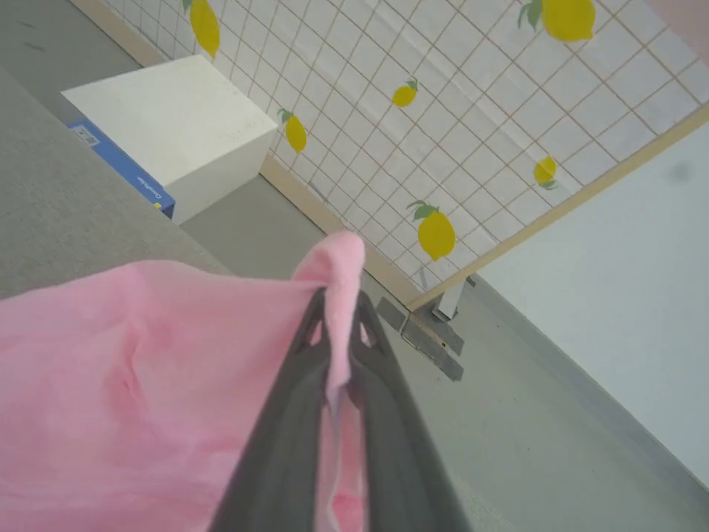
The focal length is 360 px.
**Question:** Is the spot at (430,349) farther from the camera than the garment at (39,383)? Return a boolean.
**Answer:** True

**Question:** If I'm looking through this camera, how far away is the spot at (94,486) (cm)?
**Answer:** 14.8 cm

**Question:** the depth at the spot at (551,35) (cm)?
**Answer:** 45.7 cm

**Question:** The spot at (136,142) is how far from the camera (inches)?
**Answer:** 20.9 in

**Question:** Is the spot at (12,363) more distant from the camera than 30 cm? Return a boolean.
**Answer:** False

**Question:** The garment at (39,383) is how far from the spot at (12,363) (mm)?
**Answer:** 16 mm

